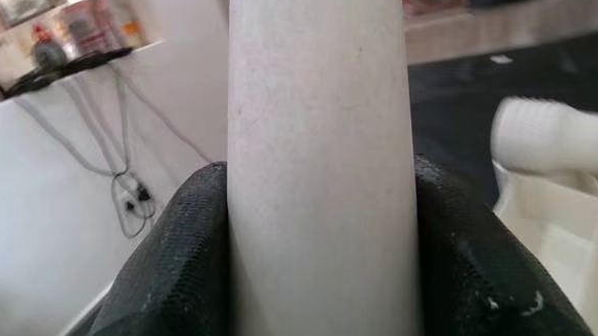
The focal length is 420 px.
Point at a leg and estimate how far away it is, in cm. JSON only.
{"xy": [320, 137], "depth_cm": 6.7}
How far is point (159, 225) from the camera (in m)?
0.070
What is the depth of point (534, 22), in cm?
88.8
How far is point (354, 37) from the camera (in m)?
0.069
